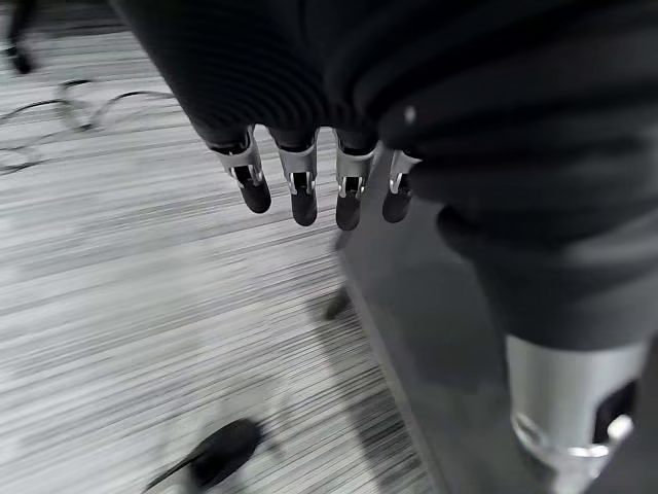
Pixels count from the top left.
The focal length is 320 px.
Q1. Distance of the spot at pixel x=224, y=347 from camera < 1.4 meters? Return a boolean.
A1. true

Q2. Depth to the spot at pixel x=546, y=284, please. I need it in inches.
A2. I'd estimate 2.3 inches.

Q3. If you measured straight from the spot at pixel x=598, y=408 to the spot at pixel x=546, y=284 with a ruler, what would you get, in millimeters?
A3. Around 37 millimeters.

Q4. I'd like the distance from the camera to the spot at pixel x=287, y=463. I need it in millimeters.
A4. The spot at pixel x=287, y=463 sits about 540 millimeters away.

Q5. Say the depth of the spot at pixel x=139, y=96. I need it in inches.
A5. Roughly 30.2 inches from the viewpoint.

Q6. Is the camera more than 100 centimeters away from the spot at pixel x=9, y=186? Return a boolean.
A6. false

